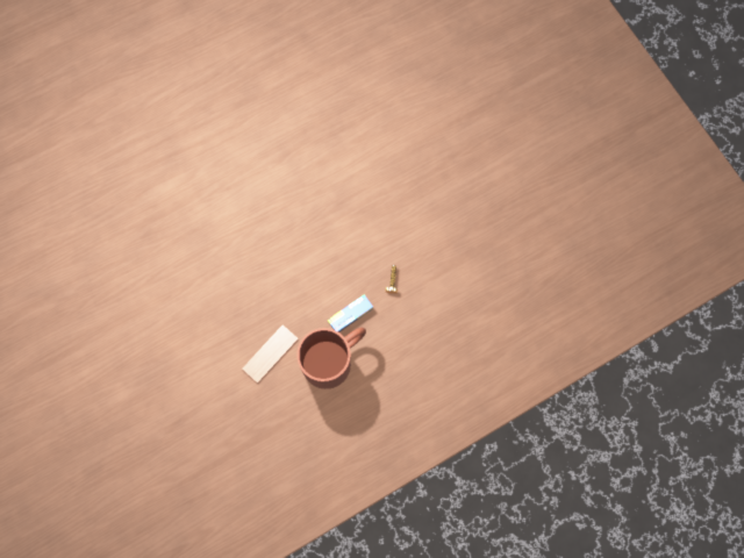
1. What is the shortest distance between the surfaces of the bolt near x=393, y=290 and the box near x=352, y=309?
0.031 m
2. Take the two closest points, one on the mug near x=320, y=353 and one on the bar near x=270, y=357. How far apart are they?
0.021 m
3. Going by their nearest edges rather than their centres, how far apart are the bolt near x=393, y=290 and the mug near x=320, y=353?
0.082 m
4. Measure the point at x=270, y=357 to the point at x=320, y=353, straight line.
0.076 m
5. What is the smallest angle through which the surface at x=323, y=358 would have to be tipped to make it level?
0°
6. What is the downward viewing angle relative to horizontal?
76°
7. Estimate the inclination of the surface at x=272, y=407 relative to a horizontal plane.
0°
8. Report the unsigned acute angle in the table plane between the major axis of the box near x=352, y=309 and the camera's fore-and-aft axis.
50°
